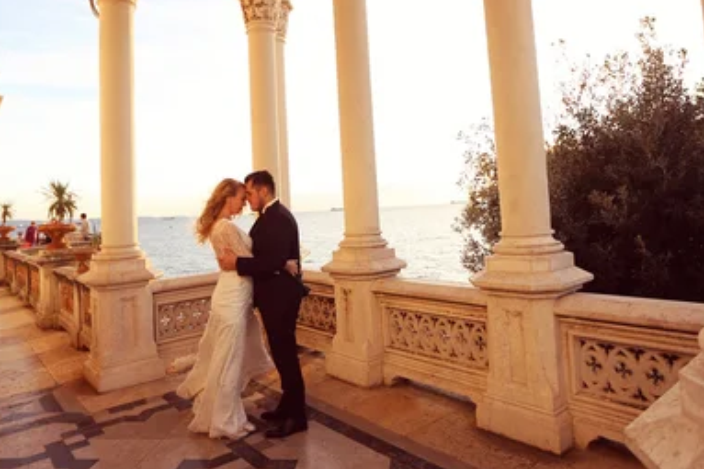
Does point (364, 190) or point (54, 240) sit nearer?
point (364, 190)

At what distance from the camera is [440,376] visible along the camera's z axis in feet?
16.8

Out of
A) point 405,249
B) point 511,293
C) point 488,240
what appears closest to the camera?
point 511,293

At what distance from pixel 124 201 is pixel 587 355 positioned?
538cm

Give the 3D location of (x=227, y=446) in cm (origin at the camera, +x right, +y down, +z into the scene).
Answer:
(-101, 170, 435)

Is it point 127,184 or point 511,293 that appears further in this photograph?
point 127,184

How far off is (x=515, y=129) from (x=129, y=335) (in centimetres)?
501

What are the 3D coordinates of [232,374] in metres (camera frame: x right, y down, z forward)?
(-1.04, 1.20, 4.61)

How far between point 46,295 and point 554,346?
360 inches

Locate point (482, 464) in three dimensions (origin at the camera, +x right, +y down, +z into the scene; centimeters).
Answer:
(95, 164, 383)

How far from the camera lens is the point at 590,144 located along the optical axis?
9.09 m

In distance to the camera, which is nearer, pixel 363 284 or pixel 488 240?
pixel 363 284

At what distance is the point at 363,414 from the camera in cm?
484

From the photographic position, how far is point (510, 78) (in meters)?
4.26

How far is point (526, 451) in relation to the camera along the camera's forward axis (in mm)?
4009

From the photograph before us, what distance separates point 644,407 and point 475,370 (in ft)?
4.85

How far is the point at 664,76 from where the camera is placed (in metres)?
8.49

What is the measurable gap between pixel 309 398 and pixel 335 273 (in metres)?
1.37

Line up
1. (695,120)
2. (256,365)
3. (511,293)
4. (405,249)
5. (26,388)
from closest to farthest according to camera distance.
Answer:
(511,293) → (256,365) → (26,388) → (695,120) → (405,249)

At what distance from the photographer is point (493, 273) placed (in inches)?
171

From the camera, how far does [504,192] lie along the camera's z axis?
4391 millimetres

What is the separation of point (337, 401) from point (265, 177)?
2.33m

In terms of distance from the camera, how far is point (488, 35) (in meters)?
4.34
